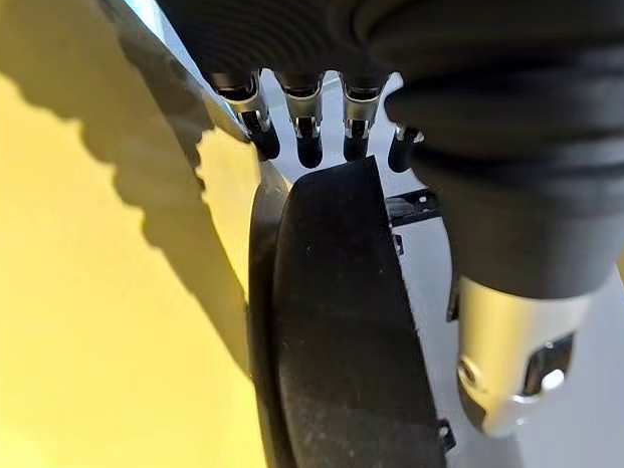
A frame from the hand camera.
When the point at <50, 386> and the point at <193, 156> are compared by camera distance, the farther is the point at <193, 156>.
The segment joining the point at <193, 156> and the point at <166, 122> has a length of 1.1cm.
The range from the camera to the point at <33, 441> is 4.0cm.
